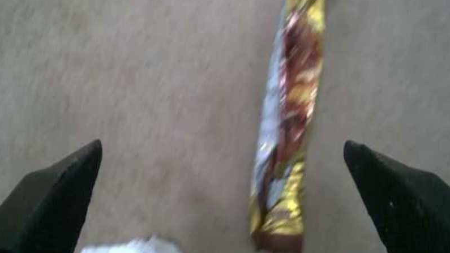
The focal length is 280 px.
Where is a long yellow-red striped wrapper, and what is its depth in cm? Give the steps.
Position in the image: (288, 111)
Opposite edges: (266, 90), (316, 98)
Size in the image = sqrt((316 - 266)^2 + (98 - 90)^2) = 51 px
Physical size: about 3.7 cm
Distance from the camera = focal length * physical size / size in the image = 280 * 3.7 / 51 = 20.3 cm
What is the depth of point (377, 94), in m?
0.22
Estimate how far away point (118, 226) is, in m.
0.20
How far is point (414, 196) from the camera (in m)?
0.08
